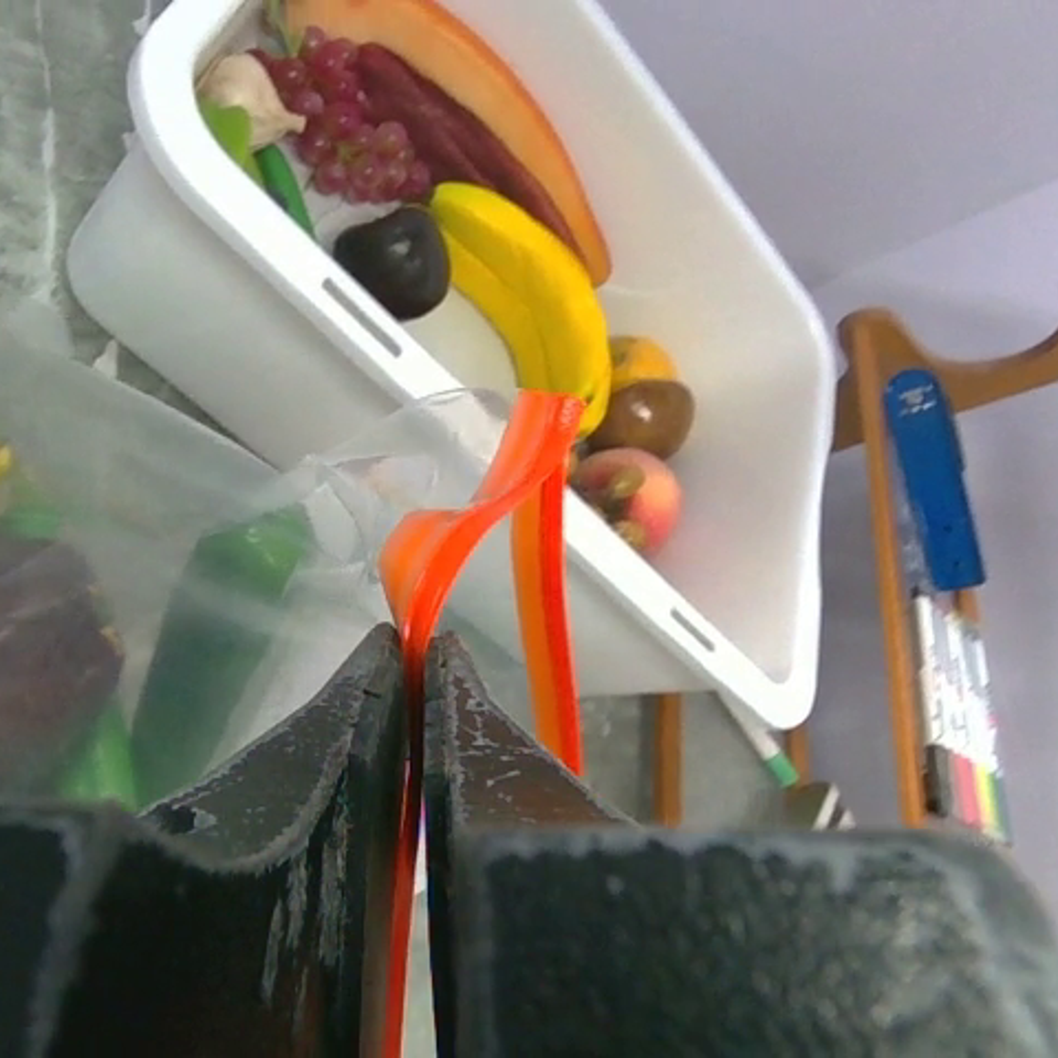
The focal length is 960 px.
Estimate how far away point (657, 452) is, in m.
0.64
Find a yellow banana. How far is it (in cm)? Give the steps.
Location: (516, 274)
Opposite edges: (456, 183), (606, 407)
Apparent span = √((606 − 456)² + (407 − 183)²) = 270 px
Real span ≈ 16.1 cm
Depth = focal length × real span ÷ apparent span = 960 × 16.1 ÷ 270 = 57.2 cm
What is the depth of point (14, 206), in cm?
41.0
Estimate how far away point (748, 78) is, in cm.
65.6
